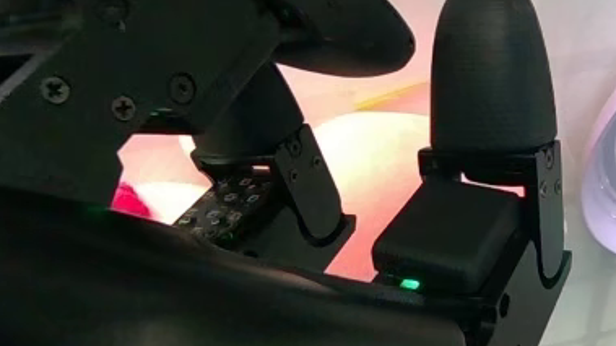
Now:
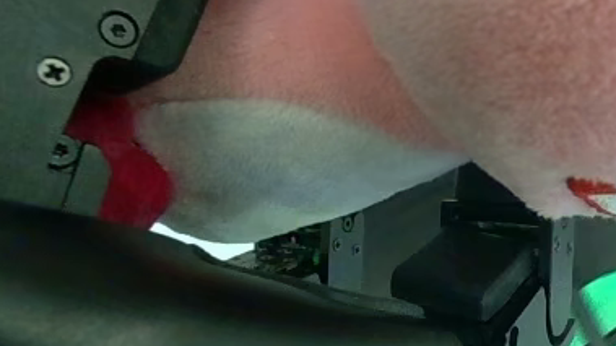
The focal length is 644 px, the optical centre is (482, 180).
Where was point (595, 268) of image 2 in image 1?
out of view
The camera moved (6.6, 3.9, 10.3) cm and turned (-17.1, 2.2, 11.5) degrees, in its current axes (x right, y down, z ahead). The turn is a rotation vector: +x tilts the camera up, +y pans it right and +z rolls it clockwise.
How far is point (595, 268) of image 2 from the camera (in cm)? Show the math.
Same point in image 1: out of view, so can't triangulate
Depth ≈ 76.3 cm
